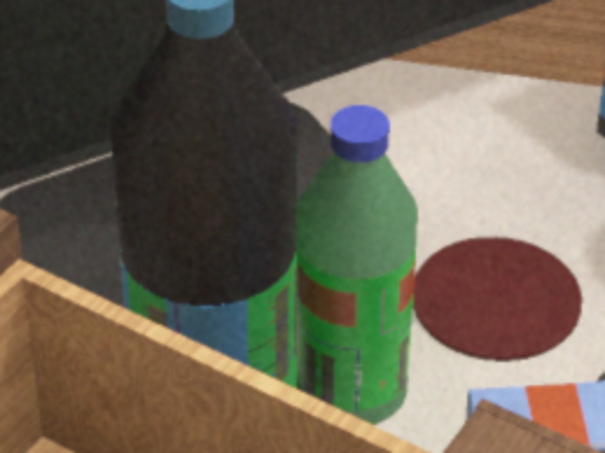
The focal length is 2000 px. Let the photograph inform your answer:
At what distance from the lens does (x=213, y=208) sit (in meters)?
0.927

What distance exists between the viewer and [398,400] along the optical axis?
3.679 ft

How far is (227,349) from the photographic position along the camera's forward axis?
99.1cm

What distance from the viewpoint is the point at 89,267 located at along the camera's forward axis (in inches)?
47.17

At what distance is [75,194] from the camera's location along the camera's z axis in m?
1.245

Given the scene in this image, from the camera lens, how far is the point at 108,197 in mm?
1244
